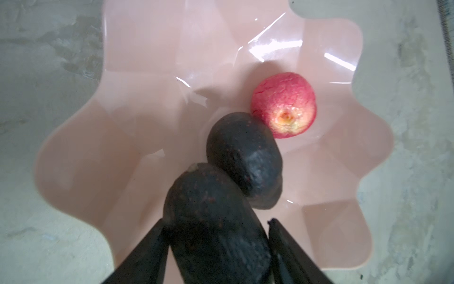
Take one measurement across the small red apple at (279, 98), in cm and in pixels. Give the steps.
Actual size ≈ 5.6 cm
Opposite edges: (262, 81), (308, 127)
Apparent size = sqrt((308 - 262)^2 + (127 - 81)^2) = 65 px
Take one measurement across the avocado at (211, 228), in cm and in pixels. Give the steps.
Actual size ≈ 4.5 cm
Opposite edges: (170, 243), (255, 214)
Apparent size = sqrt((255 - 170)^2 + (243 - 214)^2) = 90 px
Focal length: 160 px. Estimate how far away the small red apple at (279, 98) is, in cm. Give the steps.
Depth = focal length * actual size / apparent size = 160 * 5.6 / 65 = 13.8 cm
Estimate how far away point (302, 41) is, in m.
0.149
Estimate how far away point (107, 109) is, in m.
0.099
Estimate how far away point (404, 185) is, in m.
0.257
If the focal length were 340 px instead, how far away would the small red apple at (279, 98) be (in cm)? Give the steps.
Depth = focal length * actual size / apparent size = 340 * 5.6 / 65 = 29.3 cm
